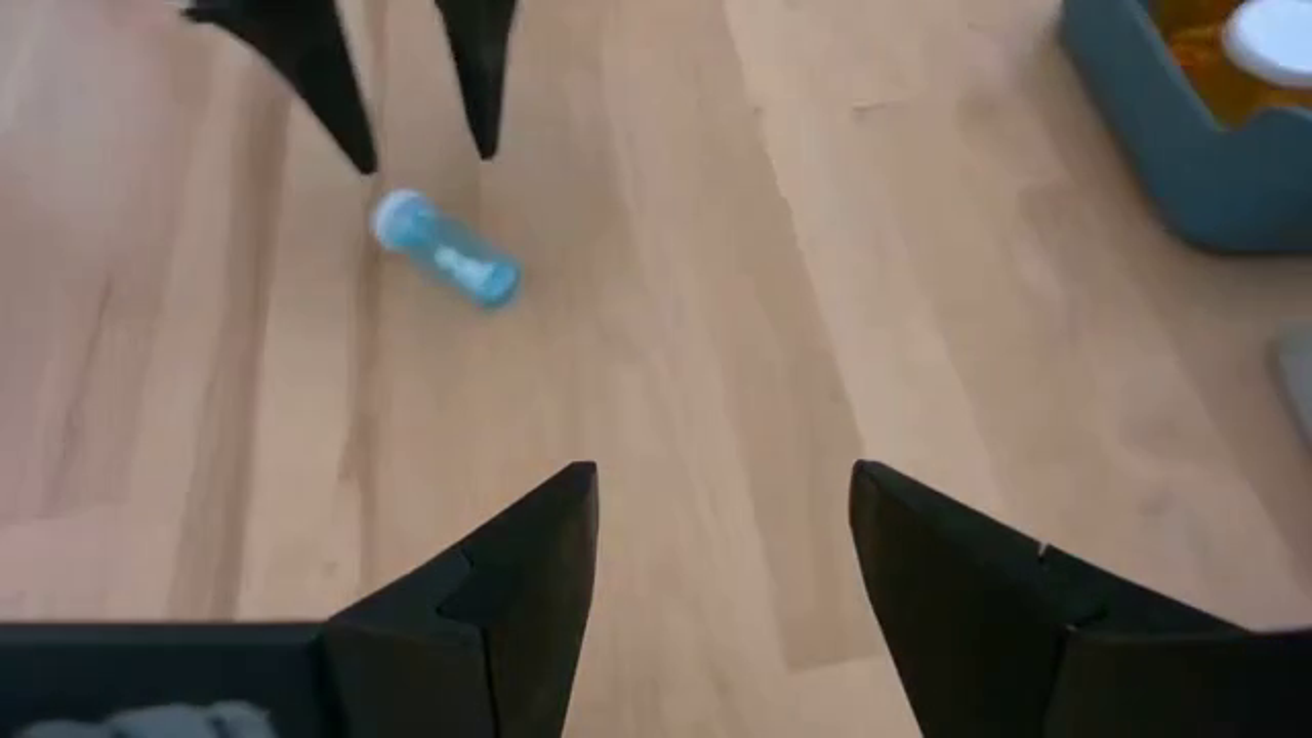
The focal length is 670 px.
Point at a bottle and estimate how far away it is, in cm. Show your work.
Pixel: (417, 232)
Endpoints: (377, 205), (516, 289)
Span in pixels = sqrt((516 - 377)^2 + (289 - 205)^2) = 162 px
True span: about 6.8 cm
Distance from the camera = focal length * true span / span in pixels = 670 * 6.8 / 162 = 28.1 cm
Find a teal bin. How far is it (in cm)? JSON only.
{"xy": [1226, 175], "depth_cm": 26.0}
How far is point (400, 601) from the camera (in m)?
0.062
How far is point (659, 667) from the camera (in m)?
0.223
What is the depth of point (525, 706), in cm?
6.9
